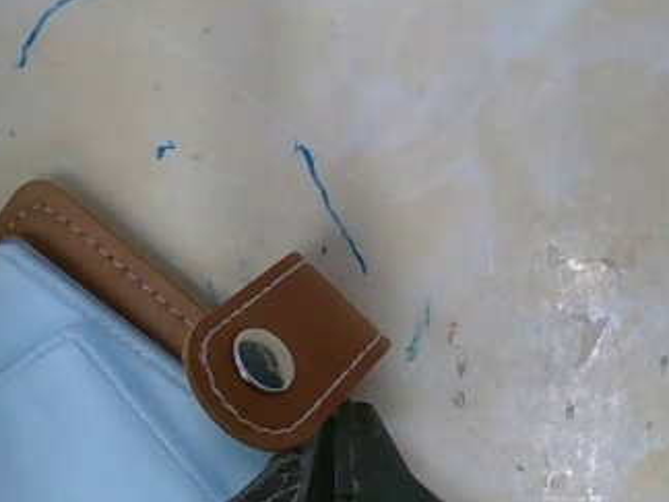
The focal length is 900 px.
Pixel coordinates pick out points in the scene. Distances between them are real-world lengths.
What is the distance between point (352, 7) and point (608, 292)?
6.4 centimetres

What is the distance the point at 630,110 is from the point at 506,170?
0.023m

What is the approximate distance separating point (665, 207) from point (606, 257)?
0.043 feet

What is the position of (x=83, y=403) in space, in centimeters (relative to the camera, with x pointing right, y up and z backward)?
(-4.2, -2.6, -15.0)

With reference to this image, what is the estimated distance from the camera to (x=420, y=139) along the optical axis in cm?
15.0

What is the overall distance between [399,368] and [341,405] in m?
0.015

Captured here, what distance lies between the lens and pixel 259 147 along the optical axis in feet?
0.494

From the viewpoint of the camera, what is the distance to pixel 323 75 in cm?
14.9

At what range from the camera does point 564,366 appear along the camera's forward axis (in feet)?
0.499

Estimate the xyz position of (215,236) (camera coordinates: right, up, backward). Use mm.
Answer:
(-20, 2, -152)

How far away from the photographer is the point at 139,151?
151 mm

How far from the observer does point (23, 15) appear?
15.0 centimetres

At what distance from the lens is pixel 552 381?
15.2cm

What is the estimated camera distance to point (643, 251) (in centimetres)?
15.0

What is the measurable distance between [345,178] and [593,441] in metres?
0.063

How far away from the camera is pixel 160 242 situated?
152 millimetres

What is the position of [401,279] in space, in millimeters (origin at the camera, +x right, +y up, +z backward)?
(12, -5, -152)
